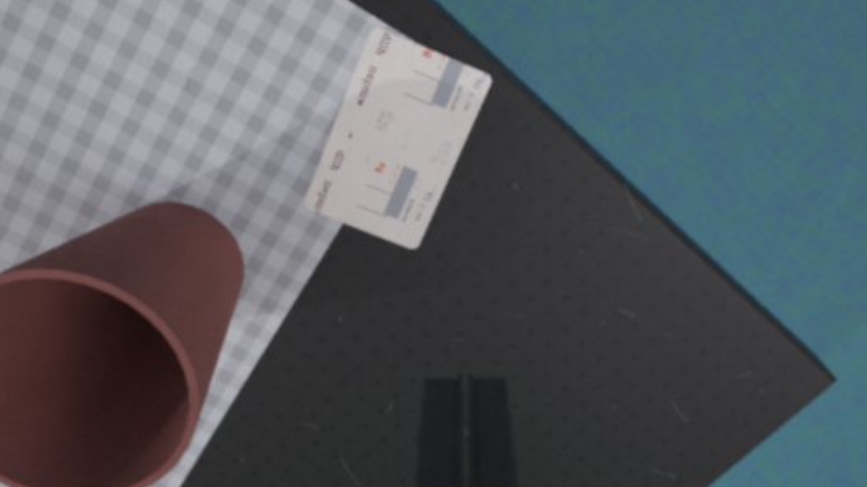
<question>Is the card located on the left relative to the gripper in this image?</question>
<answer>Yes</answer>
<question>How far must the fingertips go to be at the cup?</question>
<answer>Estimated at 246 millimetres.</answer>
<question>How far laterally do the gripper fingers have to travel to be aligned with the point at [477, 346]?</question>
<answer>That's 7 millimetres right.</answer>
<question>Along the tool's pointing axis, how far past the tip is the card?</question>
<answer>Approx. 205 millimetres.</answer>
